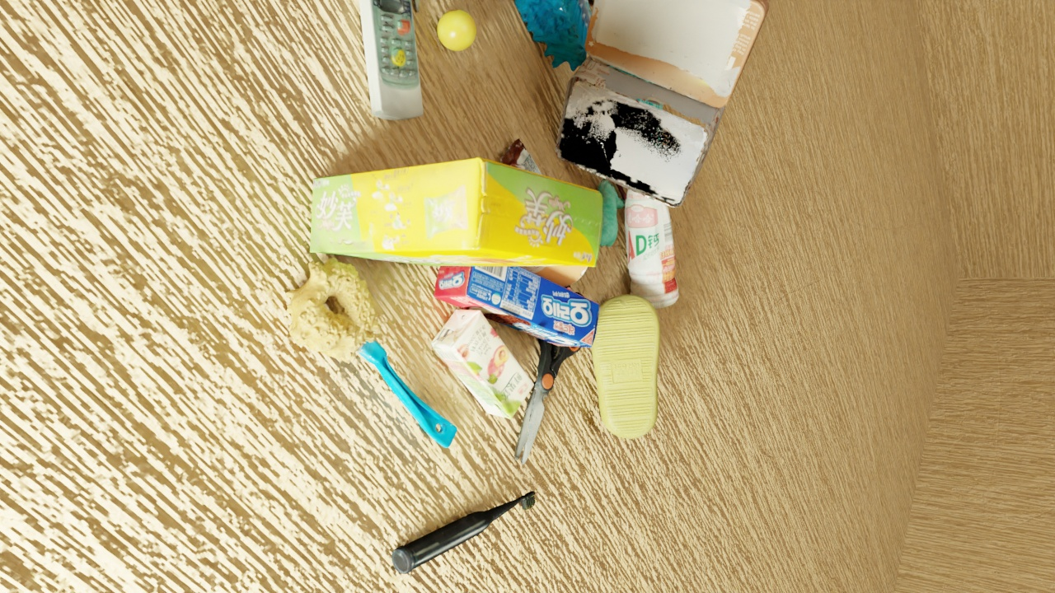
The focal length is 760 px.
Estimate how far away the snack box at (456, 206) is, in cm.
65.6
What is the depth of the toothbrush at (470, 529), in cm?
81.3
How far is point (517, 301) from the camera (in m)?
0.807
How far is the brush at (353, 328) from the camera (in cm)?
71.0
